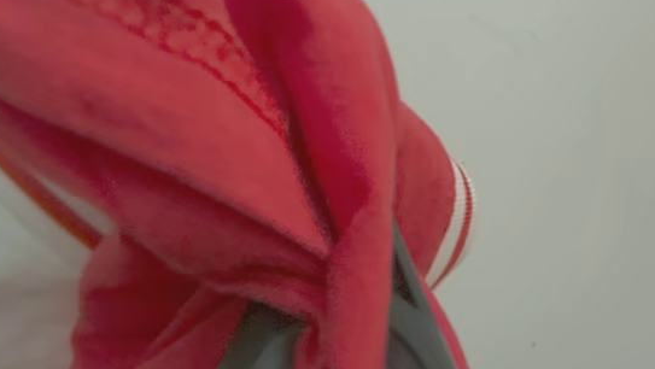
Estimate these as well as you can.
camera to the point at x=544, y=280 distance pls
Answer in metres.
The point at x=544, y=280 sits 0.538 m from the camera.
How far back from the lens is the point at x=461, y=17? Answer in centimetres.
The camera sees the point at x=461, y=17 at a depth of 46.9 cm.
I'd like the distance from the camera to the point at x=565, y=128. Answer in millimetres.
The z-distance from the camera to the point at x=565, y=128 is 507 mm.
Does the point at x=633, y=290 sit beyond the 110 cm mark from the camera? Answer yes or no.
no
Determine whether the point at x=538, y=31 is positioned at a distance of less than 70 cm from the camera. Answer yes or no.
yes
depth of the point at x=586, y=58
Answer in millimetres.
In this image, the depth of the point at x=586, y=58 is roughly 494 mm.
